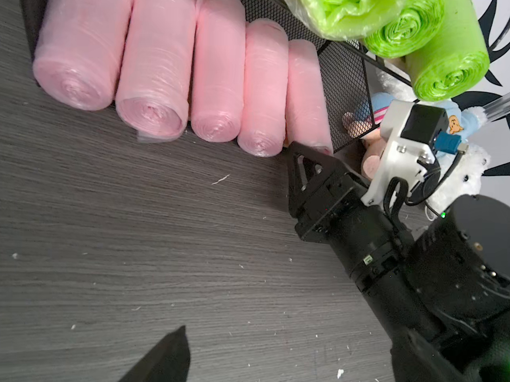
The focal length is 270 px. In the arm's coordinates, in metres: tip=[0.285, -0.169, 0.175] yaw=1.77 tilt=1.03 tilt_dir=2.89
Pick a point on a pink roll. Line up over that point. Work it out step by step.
Pink roll: pixel (81, 39)
Spot straight below the gripper: (170, 332)
Gap right in the picture ~ -0.102 m
Gap up in the picture ~ 0.171 m
Picture right, in the arm's axes = (cos(yaw), sin(yaw)) = (cos(1.77), sin(1.77)) = (-0.198, 0.980)
Picture up, in the arm's axes = (-sin(yaw), cos(yaw)) = (-0.980, -0.198)
Move = gap right * picture right + gap up * picture up = -0.102 * (-0.198, 0.980) + 0.171 * (-0.980, -0.198) = (-0.147, -0.134) m
New position = tip + move = (0.285, -0.169) + (-0.147, -0.134) = (0.138, -0.303) m
Length of the move = sqrt((-0.147)**2 + (-0.134)**2) = 0.199 m
Lined up to begin with (within 0.02 m)? 0.199 >= 0.02, so no
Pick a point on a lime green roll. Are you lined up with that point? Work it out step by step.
Lime green roll: pixel (351, 1)
Spot straight below the gripper: (170, 332)
Gap right in the picture ~ 0.031 m
Gap up in the picture ~ 0.176 m
Picture right, in the arm's axes = (cos(yaw), sin(yaw)) = (cos(1.77), sin(1.77)) = (-0.198, 0.980)
Picture up, in the arm's axes = (-sin(yaw), cos(yaw)) = (-0.980, -0.198)
Move = gap right * picture right + gap up * picture up = 0.031 * (-0.198, 0.980) + 0.176 * (-0.980, -0.198) = (-0.179, -0.004) m
New position = tip + move = (0.285, -0.169) + (-0.179, -0.004) = (0.106, -0.173) m
Length of the move = sqrt((-0.179)**2 + (-0.004)**2) = 0.179 m
Lined up (within 0.02 m)? 0.179 >= 0.02, so no
